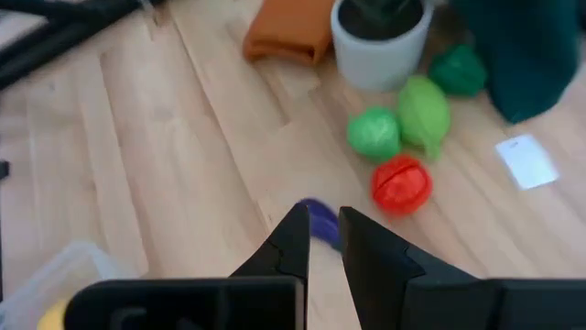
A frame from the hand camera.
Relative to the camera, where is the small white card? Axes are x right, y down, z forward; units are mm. (226, -16, 285)
